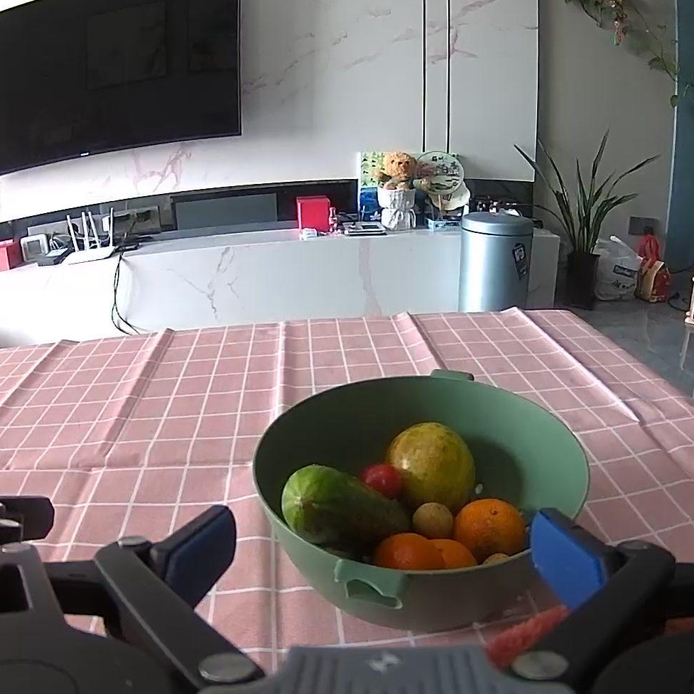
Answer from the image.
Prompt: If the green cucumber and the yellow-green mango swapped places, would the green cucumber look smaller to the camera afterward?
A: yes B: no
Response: A

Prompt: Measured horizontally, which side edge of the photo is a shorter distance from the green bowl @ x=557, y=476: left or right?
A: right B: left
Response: A

